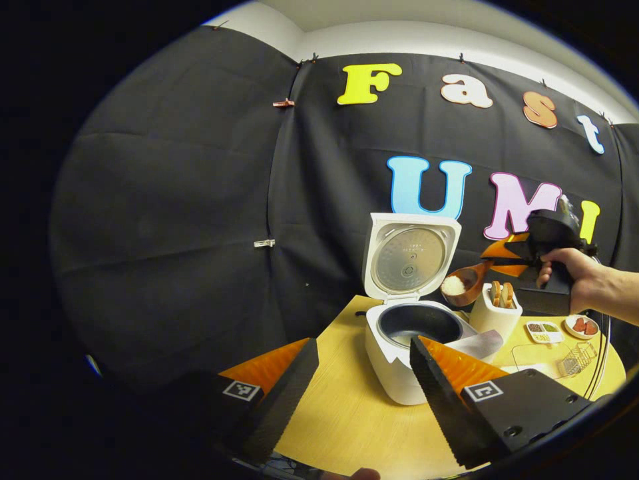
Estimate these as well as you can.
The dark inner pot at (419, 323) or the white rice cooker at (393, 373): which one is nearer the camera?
The white rice cooker.
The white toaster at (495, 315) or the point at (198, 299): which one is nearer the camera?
The white toaster at (495, 315).
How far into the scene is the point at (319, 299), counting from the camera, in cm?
~98 centimeters.
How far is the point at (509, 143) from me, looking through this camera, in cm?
~50 centimeters.
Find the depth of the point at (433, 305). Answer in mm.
~483 millimeters.
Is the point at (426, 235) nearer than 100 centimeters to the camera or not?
Yes.
